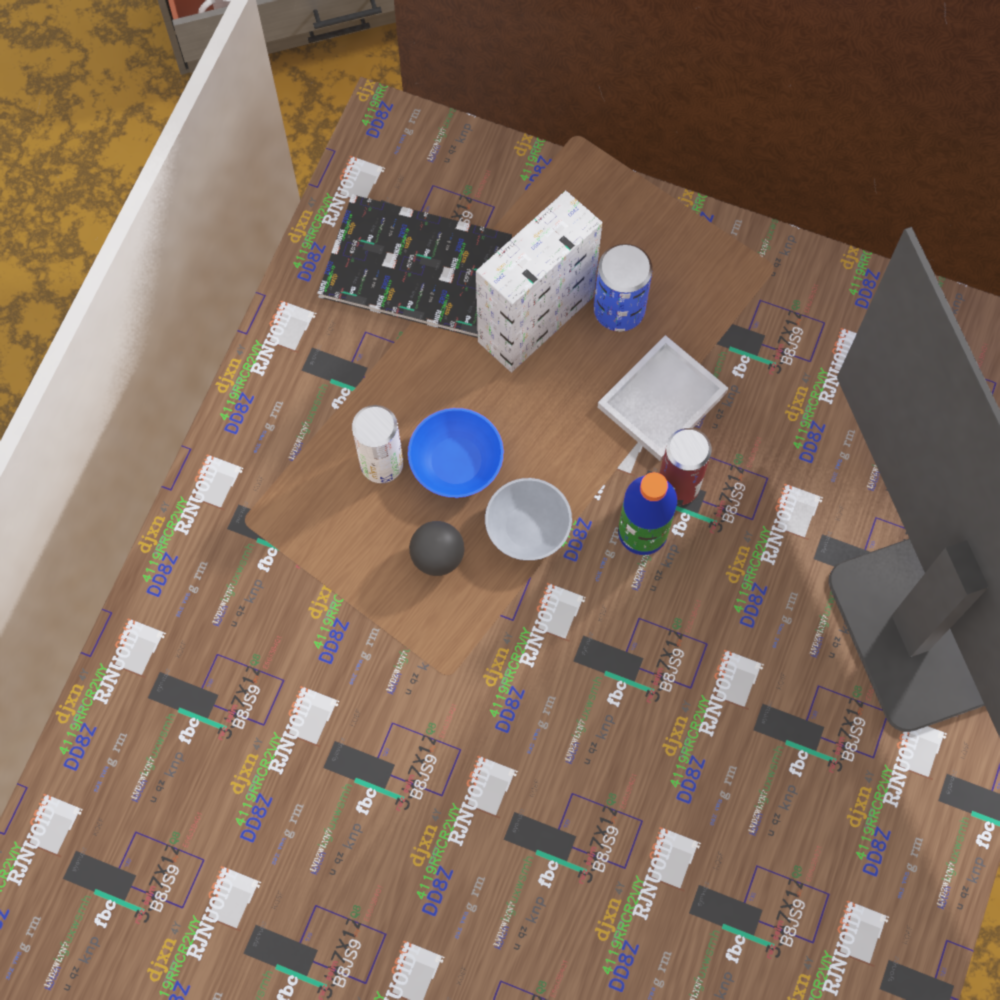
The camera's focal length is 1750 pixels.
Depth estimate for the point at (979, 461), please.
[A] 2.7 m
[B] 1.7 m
B
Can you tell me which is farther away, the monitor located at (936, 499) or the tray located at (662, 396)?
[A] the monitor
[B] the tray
B
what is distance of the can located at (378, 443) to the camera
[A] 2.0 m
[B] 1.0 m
A
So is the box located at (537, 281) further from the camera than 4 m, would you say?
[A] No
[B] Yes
A
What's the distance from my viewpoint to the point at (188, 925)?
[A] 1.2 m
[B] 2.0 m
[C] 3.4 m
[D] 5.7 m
B
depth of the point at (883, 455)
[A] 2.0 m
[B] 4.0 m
A
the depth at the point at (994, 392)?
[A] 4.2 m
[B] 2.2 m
B
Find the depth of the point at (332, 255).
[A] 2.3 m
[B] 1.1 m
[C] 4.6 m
A
